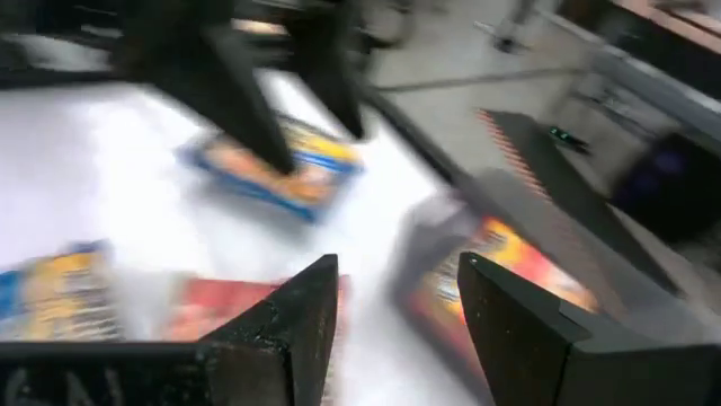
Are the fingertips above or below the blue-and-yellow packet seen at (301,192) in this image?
below
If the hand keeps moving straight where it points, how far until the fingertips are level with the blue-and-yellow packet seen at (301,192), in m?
0.197
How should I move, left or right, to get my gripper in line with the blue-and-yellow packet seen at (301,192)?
left
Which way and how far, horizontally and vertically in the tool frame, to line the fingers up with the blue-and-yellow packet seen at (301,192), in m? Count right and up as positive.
(-0.063, -0.043)
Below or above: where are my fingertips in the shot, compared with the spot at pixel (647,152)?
below
